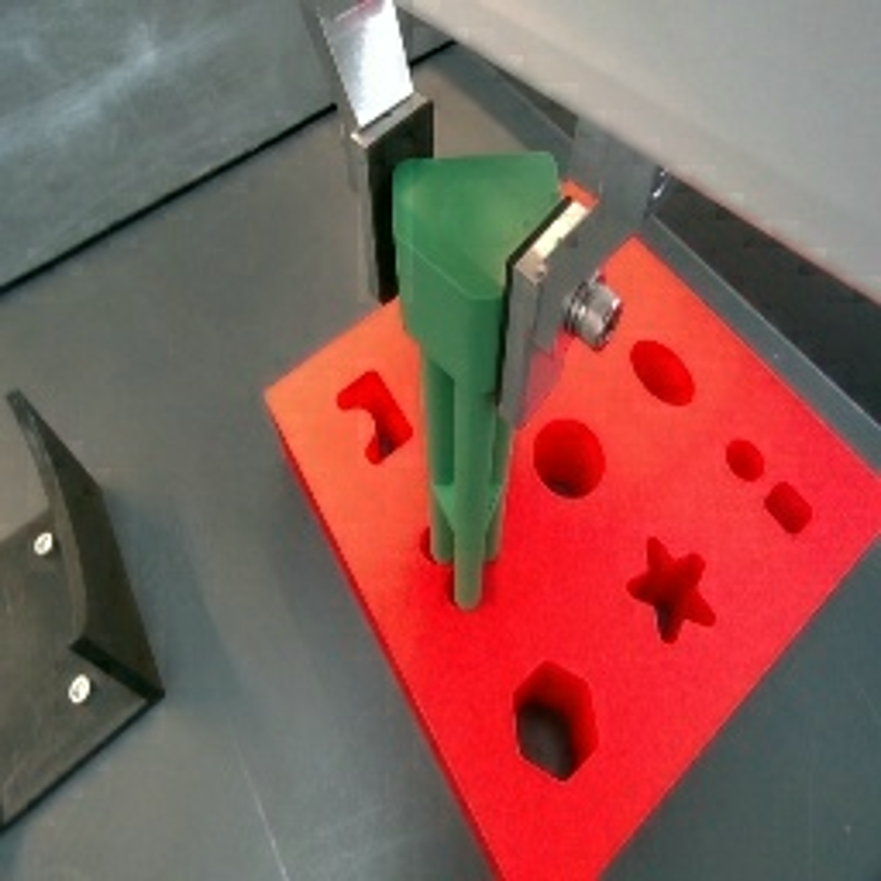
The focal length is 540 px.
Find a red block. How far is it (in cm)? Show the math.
Pixel: (676, 514)
Opposite edges: (382, 646), (825, 425)
Apparent size = √((825 − 382)² + (646 − 425)²) = 495 px
Real size ≈ 23.6 cm
Depth = focal length × real size / apparent size = 540 × 23.6 / 495 = 25.7 cm
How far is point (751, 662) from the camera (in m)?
0.223
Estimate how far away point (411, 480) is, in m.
0.266
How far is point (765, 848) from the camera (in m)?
0.238
